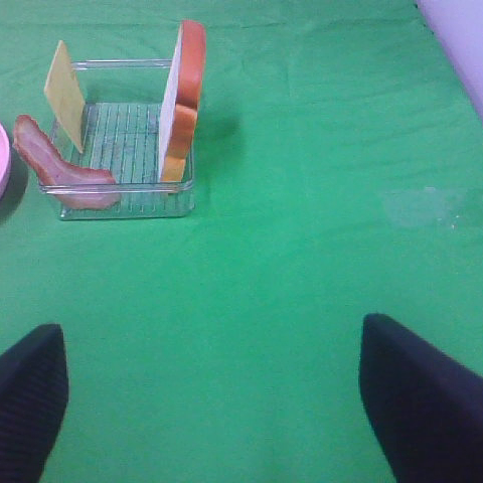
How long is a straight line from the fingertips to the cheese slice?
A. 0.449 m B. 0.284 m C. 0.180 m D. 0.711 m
A

